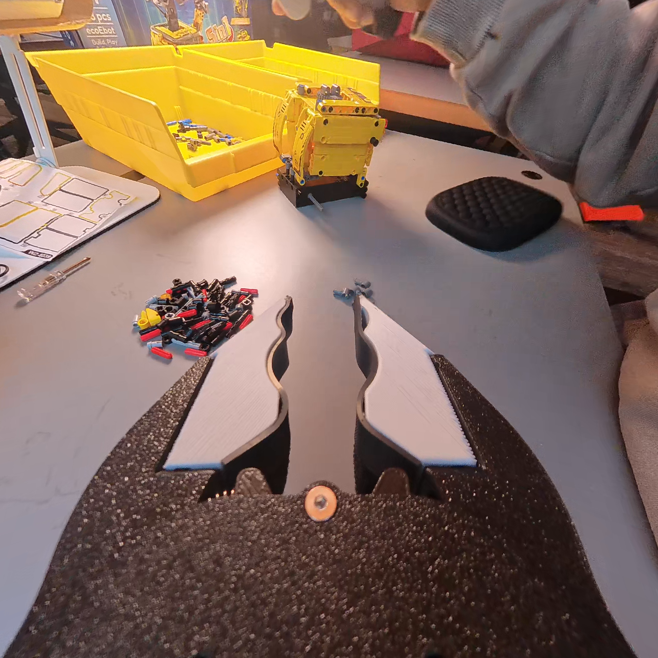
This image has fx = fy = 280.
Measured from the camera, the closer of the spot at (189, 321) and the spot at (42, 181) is the spot at (189, 321).
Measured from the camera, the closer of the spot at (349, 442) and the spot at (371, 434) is the spot at (371, 434).
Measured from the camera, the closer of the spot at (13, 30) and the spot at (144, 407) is the spot at (144, 407).
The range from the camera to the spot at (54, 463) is 16.0 cm.
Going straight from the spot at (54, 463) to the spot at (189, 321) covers 11.4 cm.
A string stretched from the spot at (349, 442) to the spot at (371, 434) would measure 11.9 cm.
